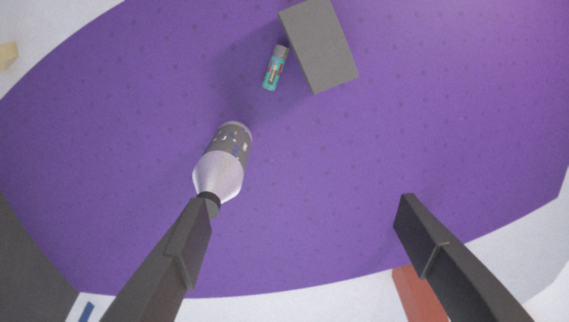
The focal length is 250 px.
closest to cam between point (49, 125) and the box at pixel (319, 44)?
The box at pixel (319, 44) is closer.
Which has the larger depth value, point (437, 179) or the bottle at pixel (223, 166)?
Probably point (437, 179).
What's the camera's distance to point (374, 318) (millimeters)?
Estimated at 2018 mm.
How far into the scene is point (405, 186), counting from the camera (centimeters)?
About 49.2 cm from the camera.
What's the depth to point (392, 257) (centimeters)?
Roughly 59.6 cm.
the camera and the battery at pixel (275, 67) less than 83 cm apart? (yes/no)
yes
